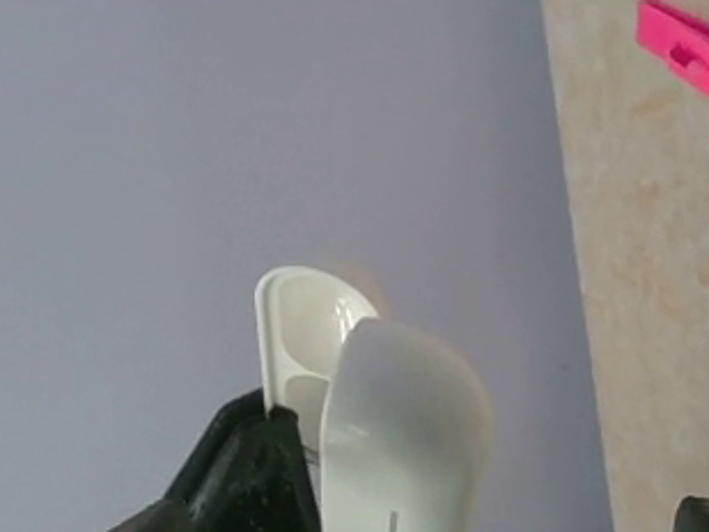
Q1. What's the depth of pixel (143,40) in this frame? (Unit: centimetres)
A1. 76.1 cm

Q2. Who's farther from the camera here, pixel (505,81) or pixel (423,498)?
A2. Pixel (505,81)

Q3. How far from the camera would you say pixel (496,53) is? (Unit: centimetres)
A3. 79.8 cm

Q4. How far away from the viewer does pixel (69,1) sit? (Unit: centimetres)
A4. 75.5 cm

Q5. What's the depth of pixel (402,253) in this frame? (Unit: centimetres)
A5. 78.1 cm

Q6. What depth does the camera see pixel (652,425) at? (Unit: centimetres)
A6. 64.5 cm

